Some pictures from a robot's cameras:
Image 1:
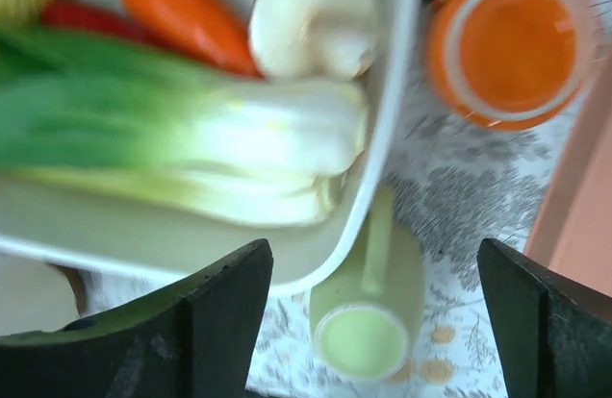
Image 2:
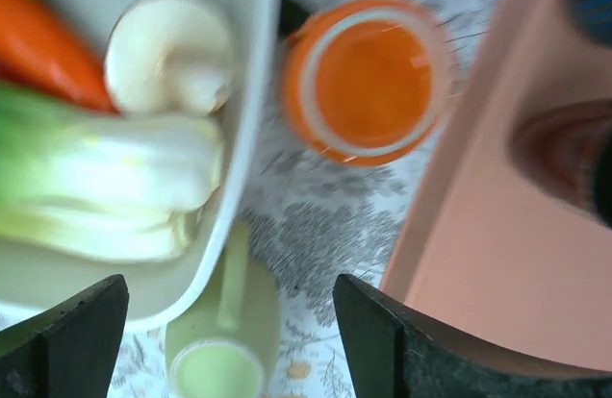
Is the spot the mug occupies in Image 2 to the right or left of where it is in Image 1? left
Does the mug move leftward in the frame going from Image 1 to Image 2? yes
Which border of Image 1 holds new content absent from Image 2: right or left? left
